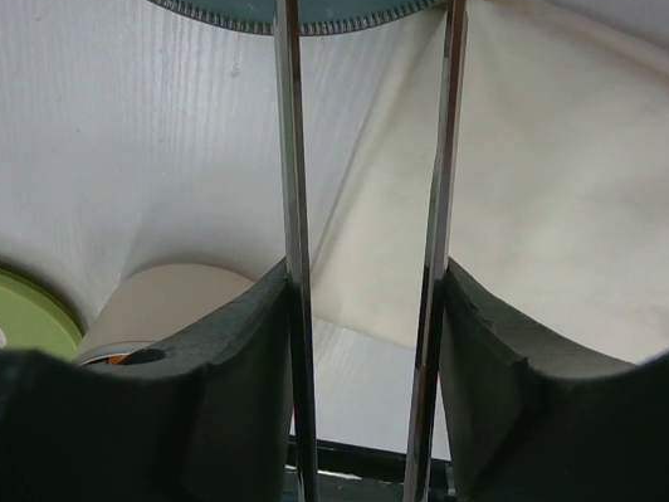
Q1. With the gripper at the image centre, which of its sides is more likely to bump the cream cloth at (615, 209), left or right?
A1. right

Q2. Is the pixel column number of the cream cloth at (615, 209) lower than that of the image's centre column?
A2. no

